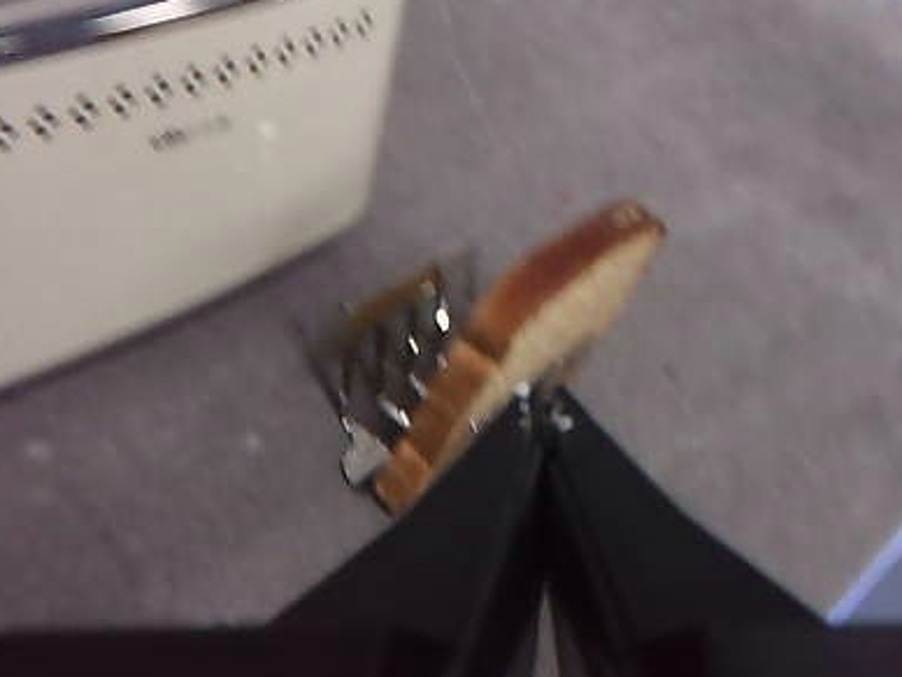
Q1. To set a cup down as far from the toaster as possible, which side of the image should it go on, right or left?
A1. right

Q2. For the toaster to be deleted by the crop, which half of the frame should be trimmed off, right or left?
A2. left

